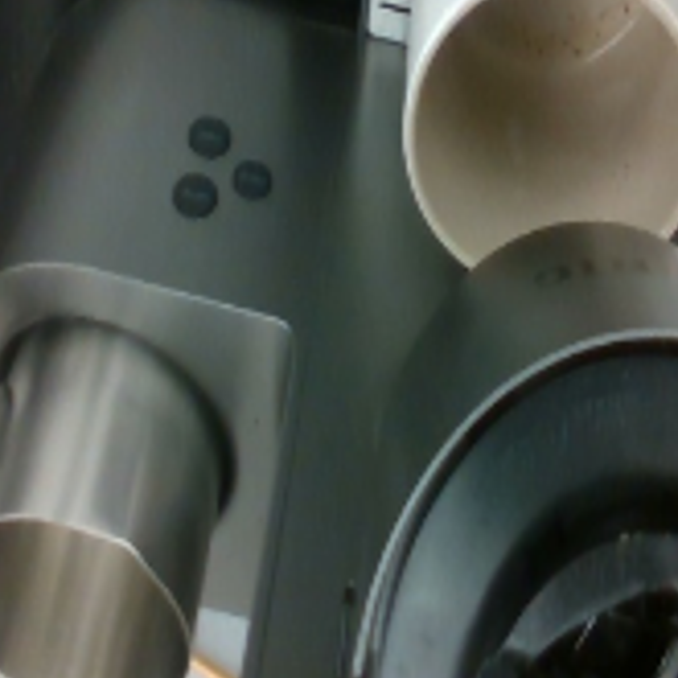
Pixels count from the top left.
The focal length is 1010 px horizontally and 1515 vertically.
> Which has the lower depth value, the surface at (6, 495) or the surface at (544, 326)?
surface at (544, 326)
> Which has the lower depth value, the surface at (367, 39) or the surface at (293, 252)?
surface at (293, 252)
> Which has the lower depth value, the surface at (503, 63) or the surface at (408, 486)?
surface at (408, 486)
